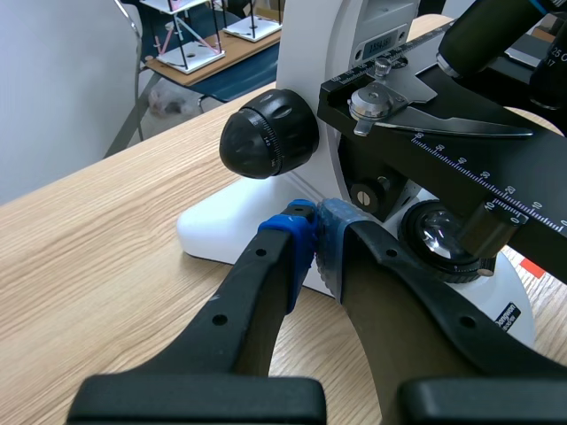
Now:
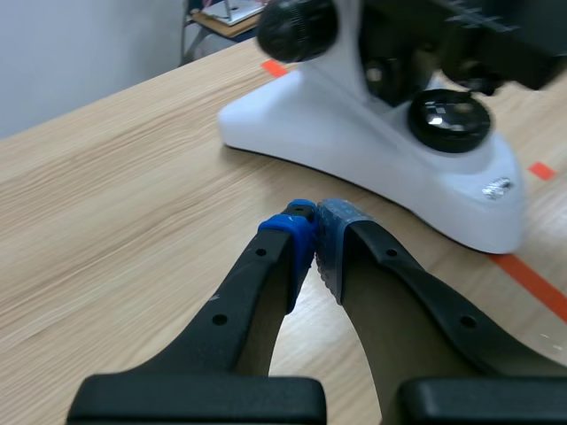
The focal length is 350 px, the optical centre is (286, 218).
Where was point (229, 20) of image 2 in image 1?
[186, 69]
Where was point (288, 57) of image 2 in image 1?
[260, 174]
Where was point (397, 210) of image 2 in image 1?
hidden
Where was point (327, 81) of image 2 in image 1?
[304, 187]
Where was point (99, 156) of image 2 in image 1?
[31, 270]
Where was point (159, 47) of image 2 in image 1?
[110, 92]
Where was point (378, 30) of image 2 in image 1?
[367, 152]
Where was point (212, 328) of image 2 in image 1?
on the gripper
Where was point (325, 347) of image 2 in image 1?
out of view
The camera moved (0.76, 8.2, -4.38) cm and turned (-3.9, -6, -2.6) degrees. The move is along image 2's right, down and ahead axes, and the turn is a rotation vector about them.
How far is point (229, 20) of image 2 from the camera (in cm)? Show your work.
Match in image 1: (186, 69)
Lens distortion: small
Corrected for the turn = (186, 69) rotated by (3.9, 6, 2.6) degrees = (229, 40)
Shift in y = 40 − 20 = 20 px
Pixels from centre = 40 − 218 = -178 px
Depth = (focal length × move down − pixels from centre × move ahead) / shift = (350 × 8.2 − (-178) × (-4.38)) / 20 = (2870 − 779.64) / 20 = 2090.36 / 20 = 104.5 cm
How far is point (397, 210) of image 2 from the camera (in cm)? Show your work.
Match in image 1: hidden, so can't triangulate
Estimated depth ≈ 32.1 cm
